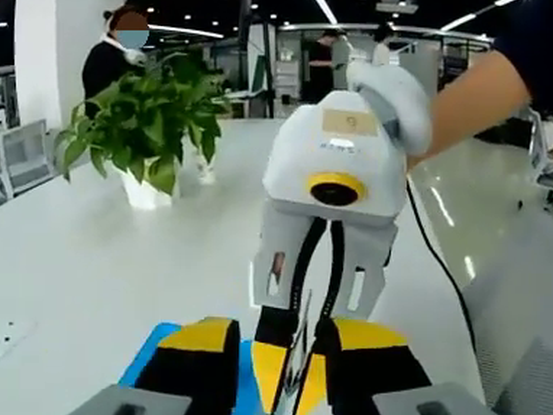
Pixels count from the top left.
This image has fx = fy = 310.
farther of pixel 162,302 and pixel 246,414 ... pixel 162,302
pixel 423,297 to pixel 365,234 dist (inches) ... 11.0
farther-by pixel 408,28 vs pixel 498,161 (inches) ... 50.4
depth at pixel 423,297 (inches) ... 15.0
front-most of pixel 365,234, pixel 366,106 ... pixel 366,106
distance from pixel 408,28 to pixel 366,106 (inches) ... 246.6
